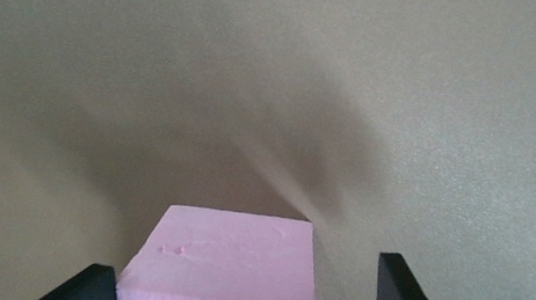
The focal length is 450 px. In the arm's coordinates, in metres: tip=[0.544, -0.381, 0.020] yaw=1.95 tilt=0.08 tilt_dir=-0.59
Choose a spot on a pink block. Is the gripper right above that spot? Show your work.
Pink block: at (216, 294)
Going straight down, the gripper lands at: (246, 275)
Error right in the image ≈ -0.004 m
Error up in the image ≈ 0.011 m (measured in the arm's xy plane; from this camera angle, the point appears below the landing spot)
Image right, in the arm's axes = (cos(yaw), sin(yaw)) = (cos(1.95), sin(1.95)) = (-0.370, 0.929)
Image up, in the arm's axes = (-sin(yaw), cos(yaw)) = (-0.929, -0.370)
Move = error right × image right + error up × image up = -0.004 × (-0.370, 0.929) + 0.011 × (-0.929, -0.370) = (-0.009, -0.008) m
Target = tip + move = (0.544, -0.381) + (-0.009, -0.008) = (0.535, -0.389) m
Length of the move = √((-0.009)² + (-0.008)²) = 0.012 m
Lined up (within 0.02 m)? 0.012 < 0.02, so yes
